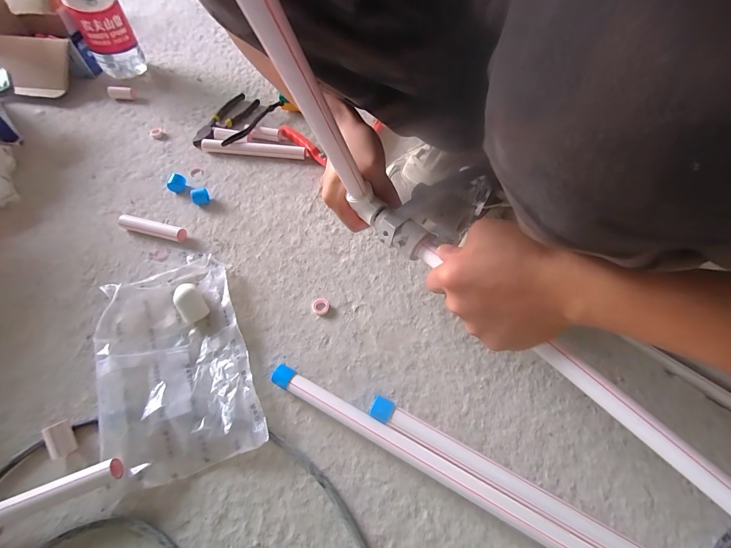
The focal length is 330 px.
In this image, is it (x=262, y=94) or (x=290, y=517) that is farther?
(x=262, y=94)

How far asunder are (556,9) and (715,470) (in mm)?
310

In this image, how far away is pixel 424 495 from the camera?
0.324 m

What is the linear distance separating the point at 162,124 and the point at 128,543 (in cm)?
62.9

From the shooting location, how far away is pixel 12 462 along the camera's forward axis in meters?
0.318

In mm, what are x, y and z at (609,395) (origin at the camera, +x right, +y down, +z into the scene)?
(187, 93, 254)

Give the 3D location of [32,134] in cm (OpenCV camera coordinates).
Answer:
(-58.6, -24.5, 57.6)

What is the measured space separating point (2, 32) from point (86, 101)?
0.799ft

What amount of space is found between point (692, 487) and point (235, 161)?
2.392 ft

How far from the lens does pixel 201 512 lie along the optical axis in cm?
30.8

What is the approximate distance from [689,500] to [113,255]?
0.731 m

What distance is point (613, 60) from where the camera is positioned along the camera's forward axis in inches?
2.59

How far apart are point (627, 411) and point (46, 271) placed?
66.6cm

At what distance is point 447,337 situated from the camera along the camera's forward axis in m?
0.412

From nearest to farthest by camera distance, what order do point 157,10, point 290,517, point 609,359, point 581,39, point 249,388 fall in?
point 581,39 < point 290,517 < point 249,388 < point 609,359 < point 157,10

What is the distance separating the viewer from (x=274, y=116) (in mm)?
634

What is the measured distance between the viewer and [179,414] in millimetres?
342

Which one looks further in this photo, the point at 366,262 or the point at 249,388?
the point at 366,262

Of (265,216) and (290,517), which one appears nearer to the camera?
(290,517)

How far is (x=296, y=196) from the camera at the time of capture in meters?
0.530

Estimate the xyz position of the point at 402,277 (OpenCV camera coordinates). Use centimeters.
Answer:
(5.0, 0.5, 45.6)

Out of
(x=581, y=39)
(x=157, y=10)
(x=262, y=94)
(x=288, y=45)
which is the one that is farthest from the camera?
(x=157, y=10)

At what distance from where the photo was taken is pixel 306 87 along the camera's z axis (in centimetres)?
22.6
